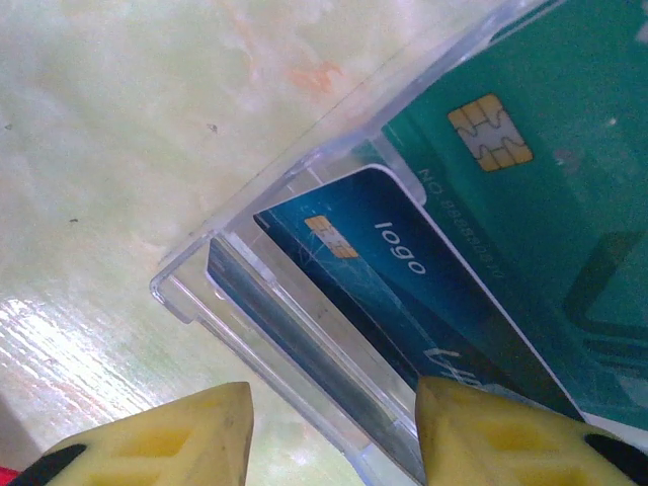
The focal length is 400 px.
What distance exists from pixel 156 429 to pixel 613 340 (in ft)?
0.273

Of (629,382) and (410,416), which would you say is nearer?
(629,382)

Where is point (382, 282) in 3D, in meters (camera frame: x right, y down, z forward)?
(0.011, 0.008, 0.077)

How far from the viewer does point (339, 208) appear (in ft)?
0.214

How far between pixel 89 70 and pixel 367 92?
0.257ft

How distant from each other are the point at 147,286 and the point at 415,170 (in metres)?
0.091

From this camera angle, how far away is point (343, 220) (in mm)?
68

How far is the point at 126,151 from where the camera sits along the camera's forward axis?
0.365ft

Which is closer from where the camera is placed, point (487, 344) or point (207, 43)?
point (487, 344)

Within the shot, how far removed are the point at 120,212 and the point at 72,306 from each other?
3.2cm

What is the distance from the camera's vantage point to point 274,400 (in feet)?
0.447

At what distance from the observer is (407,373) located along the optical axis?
10.8cm

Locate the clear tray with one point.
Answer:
(233, 243)

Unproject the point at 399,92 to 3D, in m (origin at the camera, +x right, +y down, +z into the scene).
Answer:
(0.023, -0.048, 0.124)

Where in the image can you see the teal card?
(527, 152)

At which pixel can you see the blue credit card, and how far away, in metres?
(385, 273), 0.073 metres

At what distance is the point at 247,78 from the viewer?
114 mm

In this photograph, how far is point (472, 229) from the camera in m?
0.070

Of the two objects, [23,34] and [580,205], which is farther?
[23,34]

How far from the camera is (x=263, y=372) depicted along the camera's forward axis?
13.3cm
